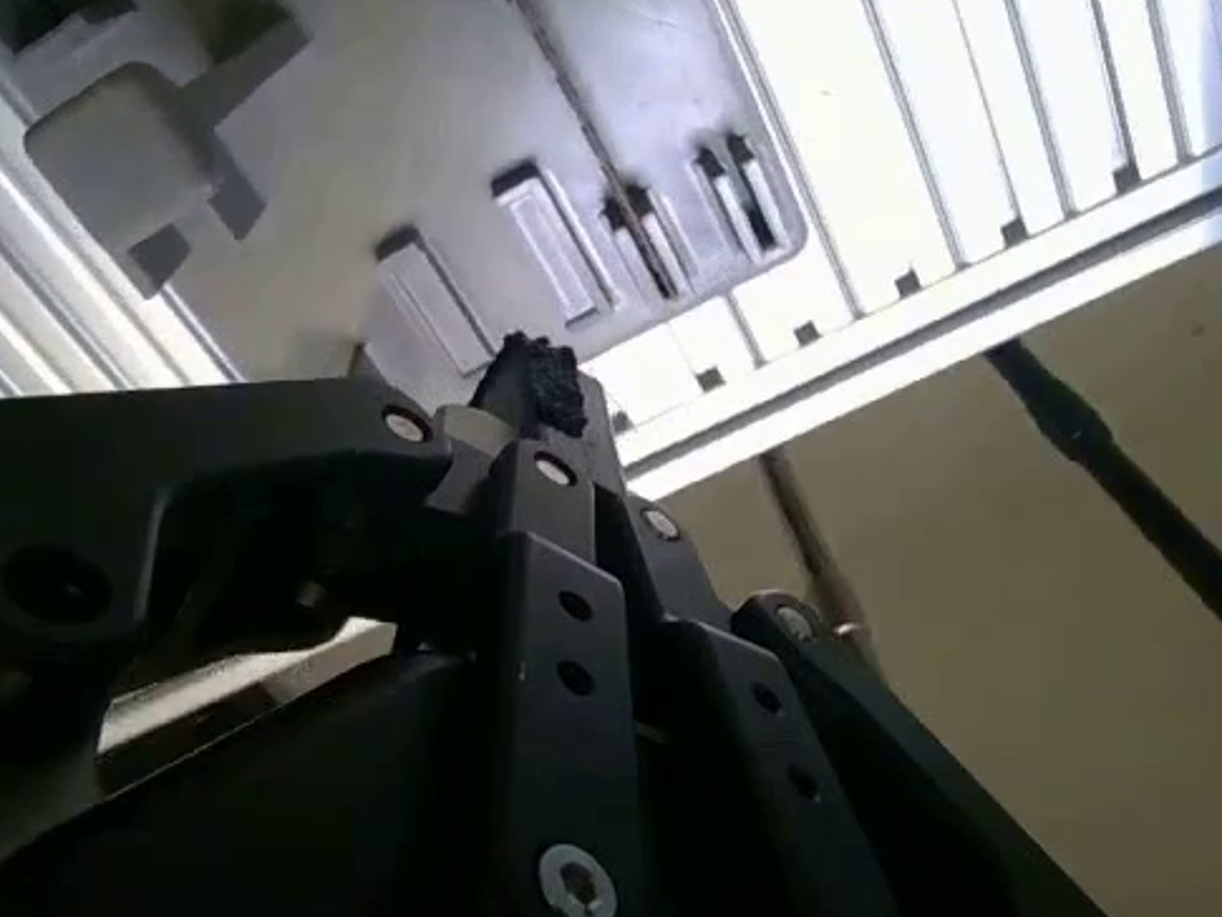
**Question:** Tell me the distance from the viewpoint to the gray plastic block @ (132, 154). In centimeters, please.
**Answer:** roughly 19.5 centimetres

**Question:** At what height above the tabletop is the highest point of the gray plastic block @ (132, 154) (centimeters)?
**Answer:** roughly 14.4 centimetres

